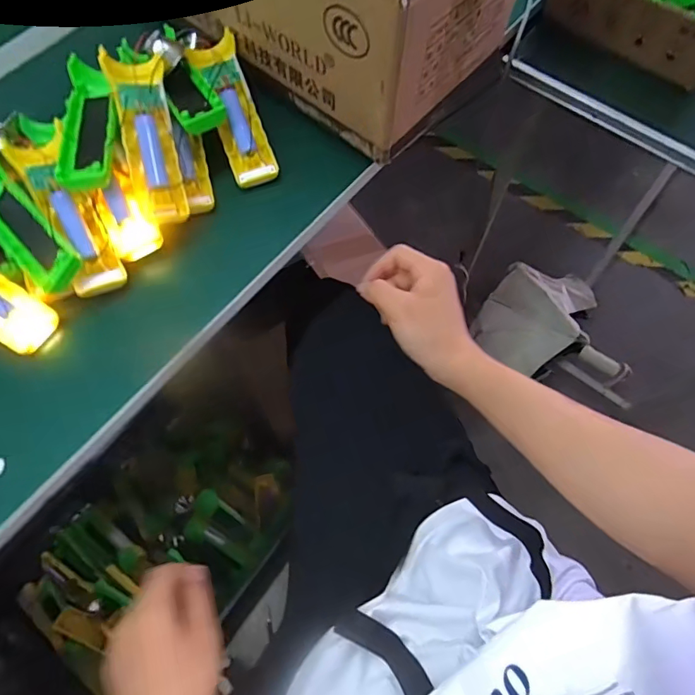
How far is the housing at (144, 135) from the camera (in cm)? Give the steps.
Edges: (130, 64), (175, 224)
True span ~ 14.5 cm
Span in the image = sqrt((175 - 130)**2 + (224 - 64)**2) = 166 px
Focal length ~ 470 px
Distance from the camera = focal length * true span / span in the image = 470 * 14.5 / 166 = 41.1 cm
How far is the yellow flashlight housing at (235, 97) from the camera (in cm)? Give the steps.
Edges: (209, 45), (264, 183)
True span ~ 14.4 cm
Span in the image = sqrt((264 - 209)**2 + (183 - 45)**2) = 149 px
Distance from the camera = focal length * true span / span in the image = 470 * 14.4 / 149 = 45.4 cm
